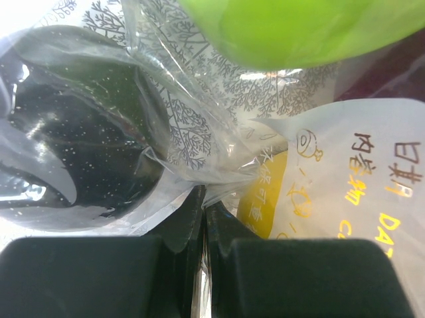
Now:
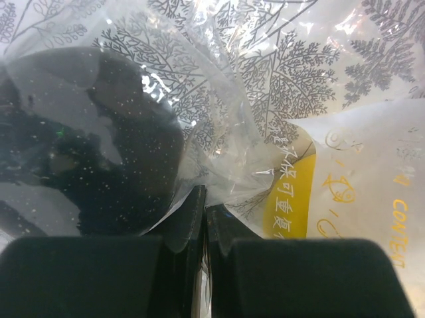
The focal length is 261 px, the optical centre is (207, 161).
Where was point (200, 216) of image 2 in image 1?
on the gripper
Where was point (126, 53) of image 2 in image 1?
[119, 24]
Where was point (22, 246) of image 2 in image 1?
on the gripper
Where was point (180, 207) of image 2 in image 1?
on the gripper
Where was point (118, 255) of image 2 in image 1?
on the gripper
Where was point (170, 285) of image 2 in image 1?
on the gripper
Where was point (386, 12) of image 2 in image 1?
out of view
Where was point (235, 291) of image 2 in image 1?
on the gripper
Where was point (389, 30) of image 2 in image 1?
out of view
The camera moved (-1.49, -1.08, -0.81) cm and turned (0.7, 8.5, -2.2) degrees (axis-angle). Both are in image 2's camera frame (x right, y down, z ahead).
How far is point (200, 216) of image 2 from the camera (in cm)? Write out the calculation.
Match in image 1: it moves with the camera, so can't triangulate
Depth ≈ 9.9 cm
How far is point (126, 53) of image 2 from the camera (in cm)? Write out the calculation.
Match in image 1: (119, 24)
Lens distortion: small
With the camera's turn undone = (119, 24) rotated by (-0.7, -8.5, 2.2) degrees = (80, 15)
Parallax in x = 80 − 126 = -46 px
Pixels from centre = 80 − 207 = -127 px
Depth = (focal length × move right − pixels from centre × move ahead) / parallax = (261 × (-1.49) − (-127) × (-0.81)) / (-46) = (-388.89 − 102.87) / (-46) = -491.76 / (-46) = 10.7 cm
